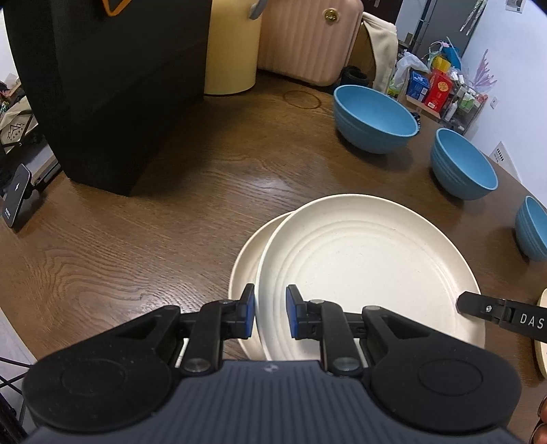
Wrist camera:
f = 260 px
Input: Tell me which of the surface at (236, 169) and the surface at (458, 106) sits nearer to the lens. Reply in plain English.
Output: Between the surface at (458, 106) and the surface at (236, 169), the nearer to the camera turns out to be the surface at (236, 169).
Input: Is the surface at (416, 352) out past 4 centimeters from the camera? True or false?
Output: true
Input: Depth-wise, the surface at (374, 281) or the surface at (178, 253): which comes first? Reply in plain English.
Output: Of the two, the surface at (374, 281) and the surface at (178, 253), the one nearest the camera is the surface at (374, 281).
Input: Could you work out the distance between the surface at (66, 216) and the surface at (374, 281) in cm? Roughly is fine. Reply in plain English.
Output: A straight line from the surface at (66, 216) to the surface at (374, 281) would be 37 centimeters long.
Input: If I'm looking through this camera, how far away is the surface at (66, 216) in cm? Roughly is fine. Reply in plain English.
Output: From where the picture was taken, the surface at (66, 216) is about 26 centimeters away.
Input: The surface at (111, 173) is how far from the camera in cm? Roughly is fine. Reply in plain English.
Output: The z-distance from the camera to the surface at (111, 173) is 26 centimeters.
